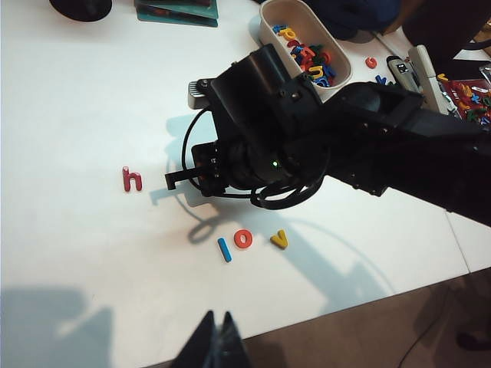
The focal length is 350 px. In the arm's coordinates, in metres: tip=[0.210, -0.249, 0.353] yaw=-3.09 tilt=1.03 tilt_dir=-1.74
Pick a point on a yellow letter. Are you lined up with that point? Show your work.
Yellow letter: at (279, 239)
Spot straight below the gripper: (135, 354)
Gap right in the picture ≈ 0.164 m
Gap up in the picture ≈ 0.144 m
Picture right, in the arm's axes = (cos(yaw), sin(yaw)) = (cos(-3.09), sin(-3.09)) = (-0.999, -0.052)
Picture up, in the arm's axes = (-sin(yaw), cos(yaw)) = (0.052, -0.999)
Move = gap right × picture right + gap up × picture up = 0.164 × (-0.999, -0.052) + 0.144 × (0.052, -0.999) = (-0.156, -0.152) m
New position = tip + move = (0.210, -0.249) + (-0.156, -0.152) = (0.054, -0.401) m
Length of the move = √((-0.156)² + (-0.152)²) = 0.218 m
Lined up (within 0.02 m)? 0.218 ≥ 0.02, so no
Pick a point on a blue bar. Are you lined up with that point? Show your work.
Blue bar: at (224, 249)
Spot straight below the gripper: (135, 354)
Gap right in the picture ≈ 0.086 m
Gap up in the picture ≈ 0.121 m
Picture right, in the arm's axes = (cos(yaw), sin(yaw)) = (cos(-3.09), sin(-3.09)) = (-0.999, -0.052)
Picture up, in the arm's axes = (-sin(yaw), cos(yaw)) = (0.052, -0.999)
Move = gap right × picture right + gap up × picture up = 0.086 × (-0.999, -0.052) + 0.121 × (0.052, -0.999) = (-0.080, -0.125) m
New position = tip + move = (0.210, -0.249) + (-0.080, -0.125) = (0.130, -0.374) m
Length of the move = √((-0.080)² + (-0.125)²) = 0.148 m
Lined up (within 0.02 m)? 0.148 ≥ 0.02, so no
